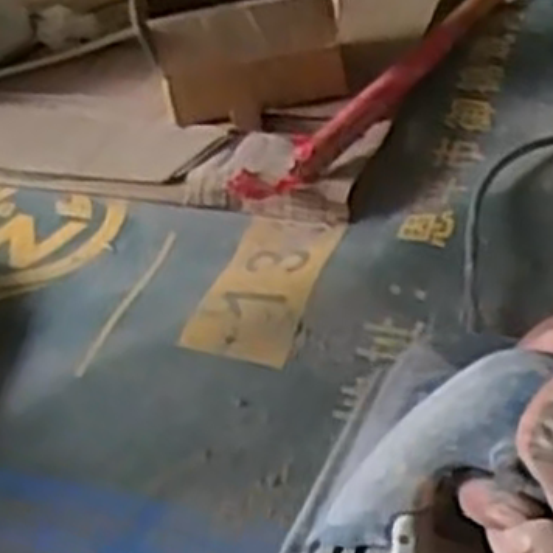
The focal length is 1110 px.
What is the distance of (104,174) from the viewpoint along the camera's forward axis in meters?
0.771

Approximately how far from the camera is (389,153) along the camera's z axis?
782 millimetres

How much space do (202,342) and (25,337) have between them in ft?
0.375

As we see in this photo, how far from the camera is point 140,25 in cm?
77.5

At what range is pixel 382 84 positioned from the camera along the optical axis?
0.775m

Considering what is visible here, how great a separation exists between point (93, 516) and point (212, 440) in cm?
7.4

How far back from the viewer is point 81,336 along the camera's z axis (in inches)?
27.03

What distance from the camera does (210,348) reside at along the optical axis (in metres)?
0.657

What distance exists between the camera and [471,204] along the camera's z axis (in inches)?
27.50

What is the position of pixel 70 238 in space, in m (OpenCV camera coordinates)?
(-0.138, -0.026, 0.753)

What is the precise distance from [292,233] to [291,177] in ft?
0.120

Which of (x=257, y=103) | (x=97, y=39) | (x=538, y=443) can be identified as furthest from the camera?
(x=97, y=39)

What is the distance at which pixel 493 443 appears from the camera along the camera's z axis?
0.326 meters

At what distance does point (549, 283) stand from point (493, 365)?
358mm

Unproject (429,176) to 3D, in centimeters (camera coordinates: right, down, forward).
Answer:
(10.5, -6.9, 75.9)

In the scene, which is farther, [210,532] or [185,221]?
[185,221]

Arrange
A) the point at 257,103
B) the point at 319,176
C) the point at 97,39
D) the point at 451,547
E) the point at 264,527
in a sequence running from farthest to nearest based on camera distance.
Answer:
the point at 97,39, the point at 257,103, the point at 319,176, the point at 264,527, the point at 451,547

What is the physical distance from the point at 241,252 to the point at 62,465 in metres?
0.184

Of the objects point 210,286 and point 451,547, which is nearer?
point 451,547

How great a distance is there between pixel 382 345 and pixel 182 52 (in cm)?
26.8

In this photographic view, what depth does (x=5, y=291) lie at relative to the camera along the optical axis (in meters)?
0.726

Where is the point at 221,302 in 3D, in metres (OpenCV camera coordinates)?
(-0.033, 0.015, 0.681)
